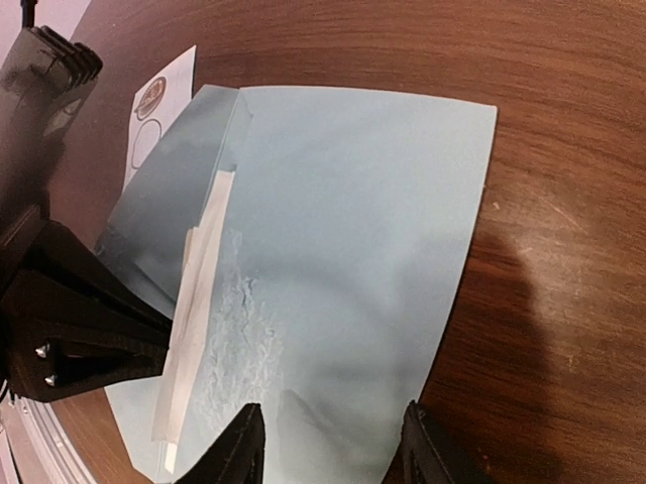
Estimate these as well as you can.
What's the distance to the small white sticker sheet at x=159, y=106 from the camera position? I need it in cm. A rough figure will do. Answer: Approx. 18 cm.
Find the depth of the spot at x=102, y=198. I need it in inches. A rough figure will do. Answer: Approx. 8 in.
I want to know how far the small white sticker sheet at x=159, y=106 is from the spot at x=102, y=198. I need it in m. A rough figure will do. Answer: Approx. 0.08 m.
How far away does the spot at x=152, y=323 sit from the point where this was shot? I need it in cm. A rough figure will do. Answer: Approx. 13 cm.
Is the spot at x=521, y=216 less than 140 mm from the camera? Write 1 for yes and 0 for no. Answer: 1
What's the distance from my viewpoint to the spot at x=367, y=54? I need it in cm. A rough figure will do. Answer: Approx. 12 cm.
